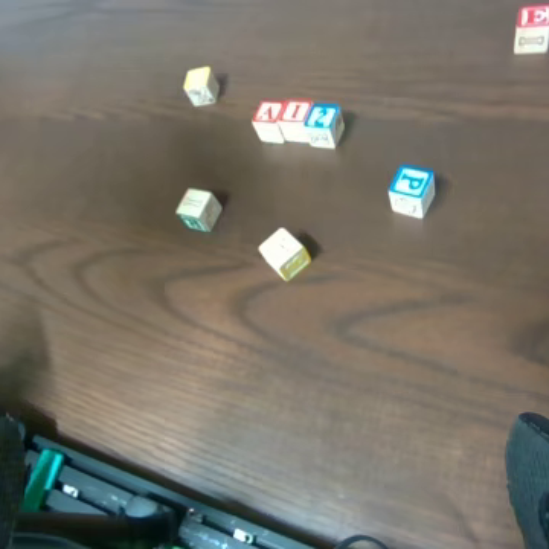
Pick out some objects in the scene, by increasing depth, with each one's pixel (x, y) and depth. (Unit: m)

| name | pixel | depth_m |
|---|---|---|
| small letter cube | [412, 189] | 0.417 |
| small letter cube | [281, 250] | 0.435 |
| small letter cube | [324, 124] | 0.485 |
| small letter cube | [199, 209] | 0.490 |
| small letter cube | [292, 121] | 0.501 |
| small letter cube | [266, 119] | 0.515 |
| small letter cube | [200, 86] | 0.579 |

